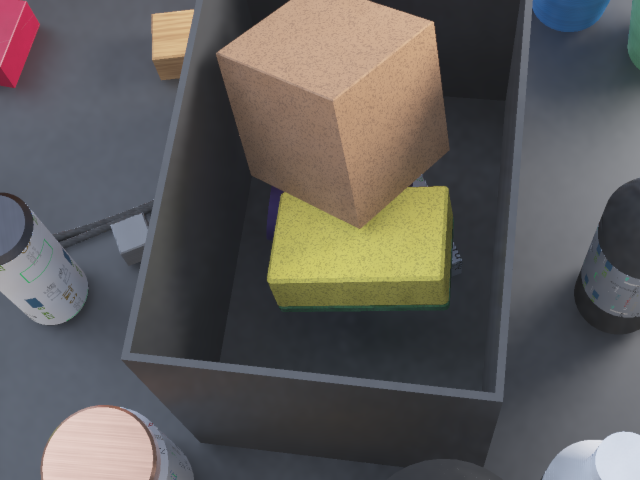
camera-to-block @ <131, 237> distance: 803 millimeters
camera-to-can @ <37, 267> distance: 720 millimeters
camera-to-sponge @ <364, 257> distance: 646 millimeters
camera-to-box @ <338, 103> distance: 589 millimeters
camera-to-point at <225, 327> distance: 795 millimeters
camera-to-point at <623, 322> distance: 743 millimeters
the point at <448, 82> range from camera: 831 millimeters
